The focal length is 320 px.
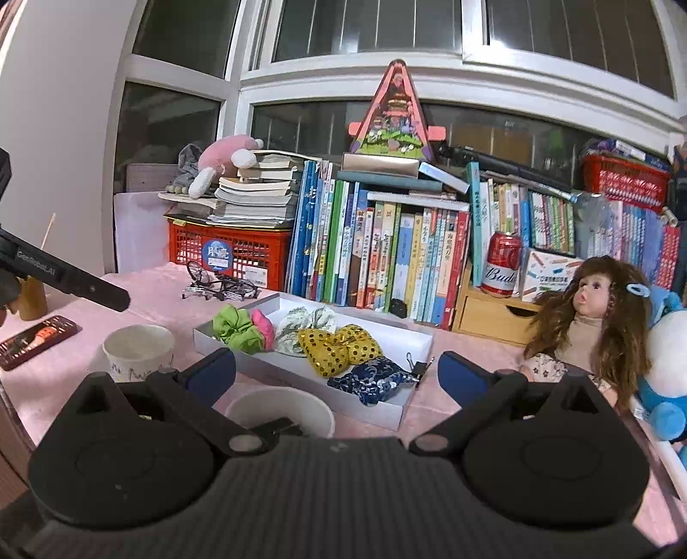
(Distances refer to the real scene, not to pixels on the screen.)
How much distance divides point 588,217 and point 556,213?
0.07 metres

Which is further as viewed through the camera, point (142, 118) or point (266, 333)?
point (142, 118)

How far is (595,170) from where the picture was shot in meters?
0.47

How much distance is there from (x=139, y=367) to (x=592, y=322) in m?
0.55

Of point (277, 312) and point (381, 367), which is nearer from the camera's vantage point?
point (381, 367)

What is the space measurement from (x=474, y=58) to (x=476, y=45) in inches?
1.49

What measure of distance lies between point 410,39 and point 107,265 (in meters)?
1.04

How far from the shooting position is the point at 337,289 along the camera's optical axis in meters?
0.69

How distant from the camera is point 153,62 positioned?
0.59 meters

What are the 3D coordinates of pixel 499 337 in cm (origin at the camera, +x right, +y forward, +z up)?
(30.3, 55.0, -12.1)

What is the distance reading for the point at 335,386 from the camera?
1.152ft

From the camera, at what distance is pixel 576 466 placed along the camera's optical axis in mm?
40

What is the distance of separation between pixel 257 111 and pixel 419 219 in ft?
2.22

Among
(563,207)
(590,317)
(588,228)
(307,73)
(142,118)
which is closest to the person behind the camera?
(590,317)

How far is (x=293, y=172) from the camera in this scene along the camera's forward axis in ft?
2.19

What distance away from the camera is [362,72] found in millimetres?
731

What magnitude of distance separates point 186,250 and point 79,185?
0.35 m

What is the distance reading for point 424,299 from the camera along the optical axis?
643mm

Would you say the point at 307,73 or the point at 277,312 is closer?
the point at 277,312

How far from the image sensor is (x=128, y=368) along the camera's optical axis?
0.23 m

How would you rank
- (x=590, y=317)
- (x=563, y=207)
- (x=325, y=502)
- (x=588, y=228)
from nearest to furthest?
(x=325, y=502), (x=590, y=317), (x=588, y=228), (x=563, y=207)

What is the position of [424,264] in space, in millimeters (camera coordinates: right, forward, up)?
(170, 629, 20)

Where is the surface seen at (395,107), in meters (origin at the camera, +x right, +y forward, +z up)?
(0.125, 0.647, 0.375)
